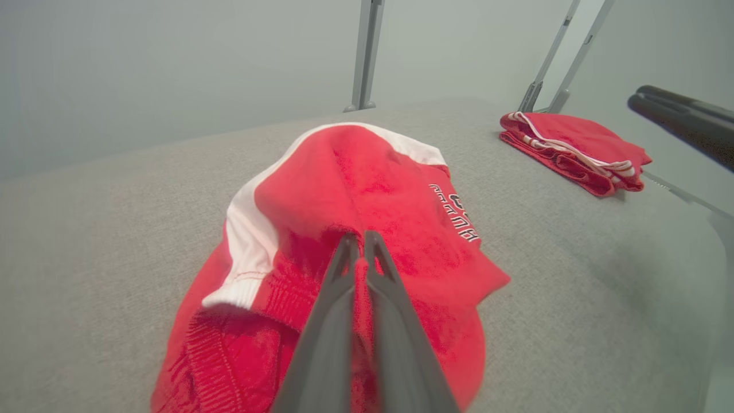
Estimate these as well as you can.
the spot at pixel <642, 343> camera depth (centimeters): 20.2
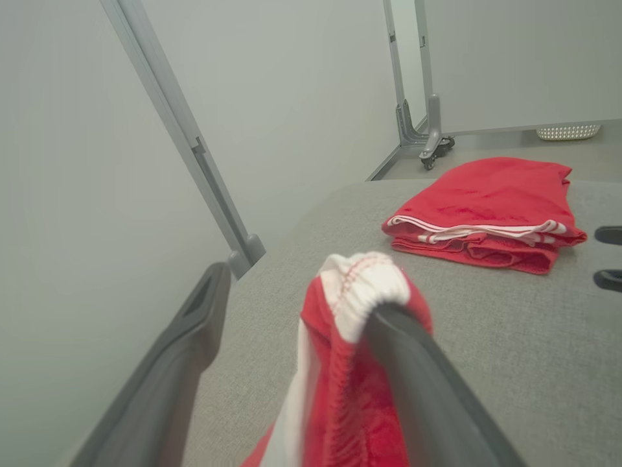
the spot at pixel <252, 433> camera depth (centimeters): 24.1
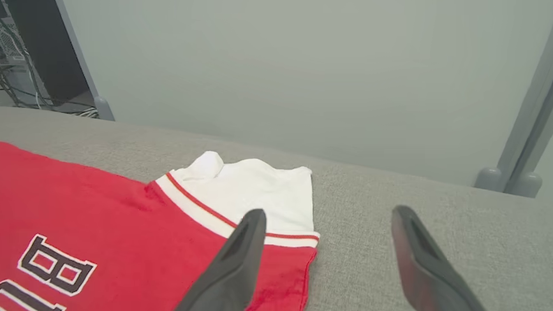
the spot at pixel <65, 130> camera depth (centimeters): 44.9
